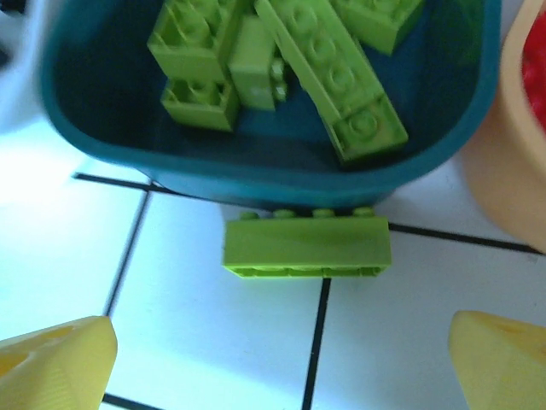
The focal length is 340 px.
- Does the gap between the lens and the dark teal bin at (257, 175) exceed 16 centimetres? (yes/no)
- no
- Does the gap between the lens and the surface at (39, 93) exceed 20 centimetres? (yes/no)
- no
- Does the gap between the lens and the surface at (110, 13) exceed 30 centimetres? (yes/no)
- no
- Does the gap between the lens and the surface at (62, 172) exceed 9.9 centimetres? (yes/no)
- yes
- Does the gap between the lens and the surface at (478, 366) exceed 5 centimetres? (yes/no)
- yes
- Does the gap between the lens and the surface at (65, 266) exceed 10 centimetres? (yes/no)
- yes
